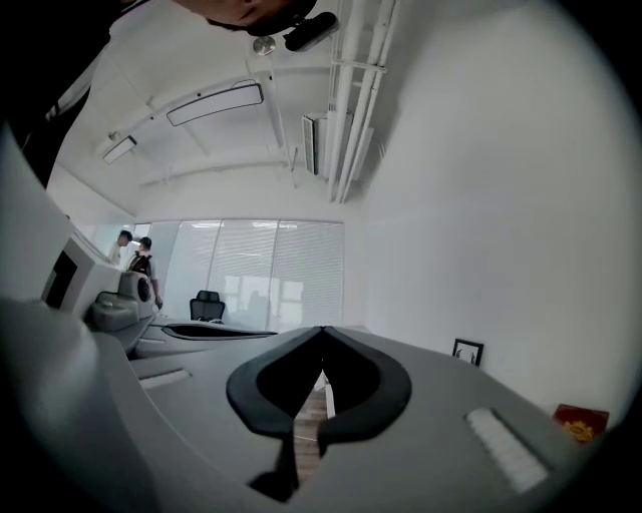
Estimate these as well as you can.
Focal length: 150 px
is the camera less than 200 cm away from the spot at pixel (249, 245)
No
How far from the camera would you say the spot at pixel (194, 228) is?
252 cm
Is the camera more than 110 cm away from the spot at pixel (251, 159)?
Yes
What distance is the spot at pixel (296, 226) from the camera at?
258 cm
distance the spot at pixel (295, 143) and the spot at pixel (221, 222)
202 cm
